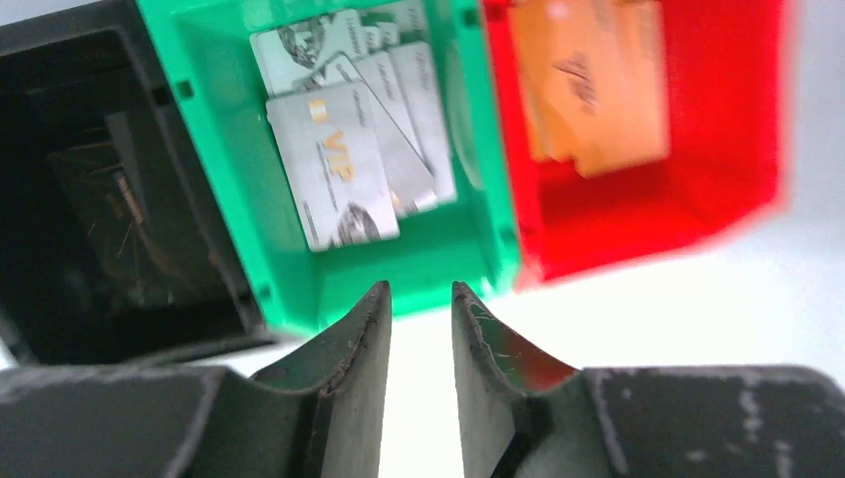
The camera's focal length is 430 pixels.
Question: Sorting detections by x descending, would the red bin at pixel (641, 211) come after or before an object sitting exactly at the image centre?
Options: before | after
Answer: before

Question: Suppose the right side of the image were blacked out. Would the part of the red bin at pixel (641, 211) be hidden?
Options: yes | no
Answer: yes

